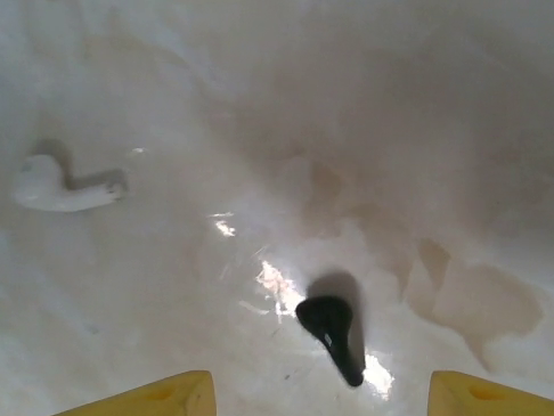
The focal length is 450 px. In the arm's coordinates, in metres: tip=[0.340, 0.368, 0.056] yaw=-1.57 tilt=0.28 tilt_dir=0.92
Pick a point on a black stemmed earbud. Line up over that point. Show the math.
Black stemmed earbud: at (333, 335)
Going straight down, the gripper lands at: (349, 316)
Error right in the picture: about -0.004 m
Error up in the picture: about -0.005 m
Picture right, in the arm's axes = (cos(yaw), sin(yaw)) = (cos(-1.57), sin(-1.57)) = (0.001, -1.000)
Picture up, in the arm's axes = (-sin(yaw), cos(yaw)) = (1.000, 0.001)
Move = error right * picture right + error up * picture up = -0.004 * (0.001, -1.000) + (-0.005) * (1.000, 0.001) = (-0.005, 0.004) m
New position = tip + move = (0.340, 0.368) + (-0.005, 0.004) = (0.335, 0.372) m
Length of the move = sqrt((-0.005)^2 + 0.004^2) = 0.006 m
Lined up before moving (within 0.02 m)? 0.006 < 0.02, so yes
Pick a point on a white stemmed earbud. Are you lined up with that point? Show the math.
White stemmed earbud: at (63, 188)
Going straight down, the gripper lands at: (349, 316)
Error right in the picture: about -0.092 m
Error up in the picture: about 0.032 m
Picture right, in the arm's axes = (cos(yaw), sin(yaw)) = (cos(-1.57), sin(-1.57)) = (0.001, -1.000)
Picture up, in the arm's axes = (-sin(yaw), cos(yaw)) = (1.000, 0.001)
Move = error right * picture right + error up * picture up = -0.092 * (0.001, -1.000) + 0.032 * (1.000, 0.001) = (0.032, 0.092) m
New position = tip + move = (0.340, 0.368) + (0.032, 0.092) = (0.372, 0.460) m
Length of the move = sqrt(0.032^2 + 0.092^2) = 0.097 m
Lined up (within 0.02 m)? 0.097 >= 0.02, so no
